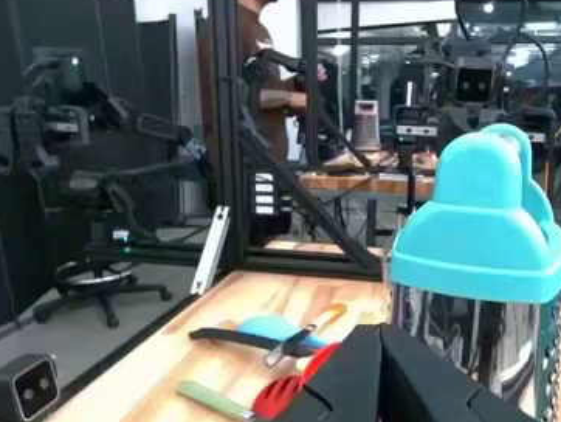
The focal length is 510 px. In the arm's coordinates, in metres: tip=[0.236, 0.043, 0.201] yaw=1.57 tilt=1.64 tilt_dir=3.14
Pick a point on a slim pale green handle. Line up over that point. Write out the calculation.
Slim pale green handle: pixel (192, 390)
Going straight down, the gripper lands: below the picture
Error right in the picture ≈ -0.158 m
Error up in the picture ≈ 0.331 m
Picture right, in the arm's axes = (cos(yaw), sin(yaw)) = (cos(1.57), sin(1.57)) = (0.001, 1.000)
Picture up, in the arm's axes = (-sin(yaw), cos(yaw)) = (-1.000, 0.001)
Move = error right × picture right + error up × picture up = -0.158 × (0.001, 1.000) + 0.331 × (-1.000, 0.001) = (-0.331, -0.158) m
New position = tip + move = (0.236, 0.043) + (-0.331, -0.158) = (-0.095, -0.115) m
Distance to move = √((-0.331)² + (-0.158)²) = 0.367 m
Lined up before moving (within 0.02 m)? 0.367 ≥ 0.02, so no
